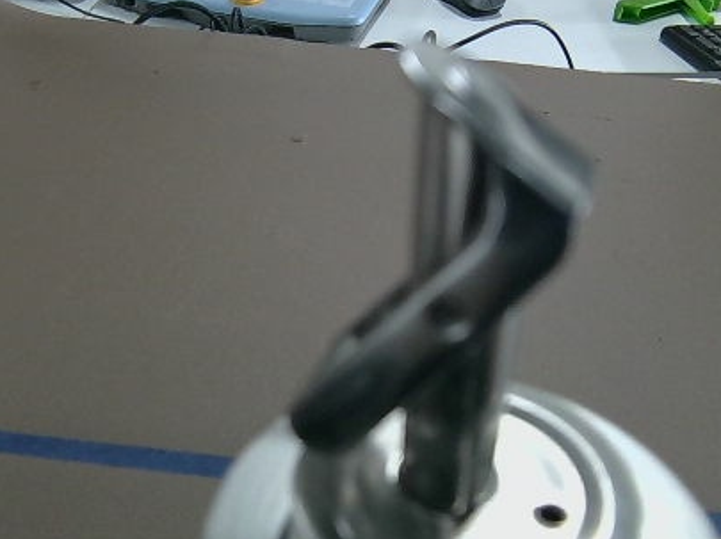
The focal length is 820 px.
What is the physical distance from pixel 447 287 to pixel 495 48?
802 millimetres

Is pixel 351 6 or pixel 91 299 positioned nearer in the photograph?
pixel 91 299

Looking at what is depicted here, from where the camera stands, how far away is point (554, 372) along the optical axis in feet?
1.170

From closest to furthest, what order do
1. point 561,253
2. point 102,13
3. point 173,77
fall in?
point 561,253 < point 173,77 < point 102,13

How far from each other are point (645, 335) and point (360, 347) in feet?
0.893

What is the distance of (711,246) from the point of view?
0.446 meters

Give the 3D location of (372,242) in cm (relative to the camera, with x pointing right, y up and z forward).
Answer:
(0.6, 1.4, 42.1)

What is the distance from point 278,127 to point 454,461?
14.98 inches

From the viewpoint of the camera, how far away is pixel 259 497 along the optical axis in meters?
0.192

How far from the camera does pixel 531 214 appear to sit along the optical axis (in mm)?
134

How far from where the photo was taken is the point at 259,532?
0.594 ft

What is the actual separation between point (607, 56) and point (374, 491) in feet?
2.723

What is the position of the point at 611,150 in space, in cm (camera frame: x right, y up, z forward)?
(15.8, 7.5, 52.4)

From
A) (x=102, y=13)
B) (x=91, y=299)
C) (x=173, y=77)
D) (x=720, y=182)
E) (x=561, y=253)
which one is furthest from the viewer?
(x=102, y=13)

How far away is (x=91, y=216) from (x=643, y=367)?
276 mm

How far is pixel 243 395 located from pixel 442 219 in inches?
8.03

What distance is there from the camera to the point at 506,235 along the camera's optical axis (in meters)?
0.135

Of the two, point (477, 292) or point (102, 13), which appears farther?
point (102, 13)

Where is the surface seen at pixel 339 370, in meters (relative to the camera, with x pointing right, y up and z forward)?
(-0.004, -0.018, 0.145)

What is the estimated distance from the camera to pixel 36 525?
0.272 m

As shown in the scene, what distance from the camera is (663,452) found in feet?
1.063

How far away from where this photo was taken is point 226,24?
2.765 ft

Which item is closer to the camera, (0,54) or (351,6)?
(0,54)
